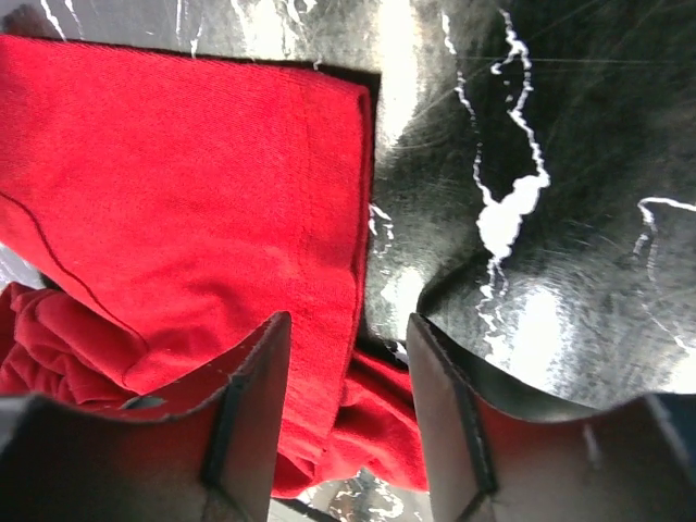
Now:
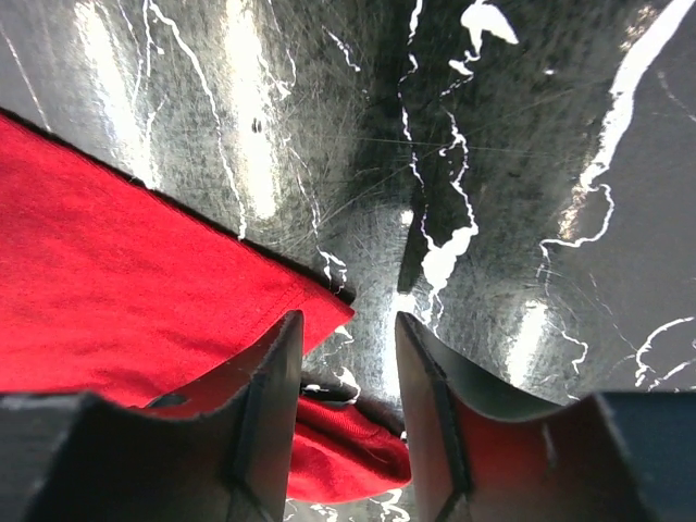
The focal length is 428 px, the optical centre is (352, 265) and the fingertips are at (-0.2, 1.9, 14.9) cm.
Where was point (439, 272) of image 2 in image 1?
[500, 236]
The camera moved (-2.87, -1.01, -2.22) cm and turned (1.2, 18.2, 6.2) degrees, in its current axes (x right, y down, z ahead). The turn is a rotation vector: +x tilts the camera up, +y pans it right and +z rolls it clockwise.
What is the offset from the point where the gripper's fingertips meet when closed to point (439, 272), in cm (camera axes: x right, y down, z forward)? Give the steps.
In image 1: (500, 236)
Lens distortion: small
Corrected for the turn = (500, 236) rotated by (-1.2, -18.2, -6.2) degrees = (355, 239)
Parallax in x = 355 − 439 = -84 px
Pixels from centre = 355 − 352 = 3 px
Depth = (focal length × move right − pixels from centre × move ahead) / parallax = (428 × (-2.87) − 3 × (-2.22)) / (-84) = (-1228.36 − (-6.66)) / (-84) = -1221.7 / (-84) = 14.5 cm
Right of the camera = (x − centre x) × depth / focal length = (439 − 352) × 14.5 / 428 = 2.9 cm
Down from the camera = (y − centre y) × depth / focal length = (272 − 265) × 14.5 / 428 = 0.2 cm
Offset = (right, down, depth) − fingertips = (2.9, 0.2, 14.5) − (-0.2, 1.9, 14.9) = (3.1, -1.7, -0.4) cm
Between the fingers? maybe
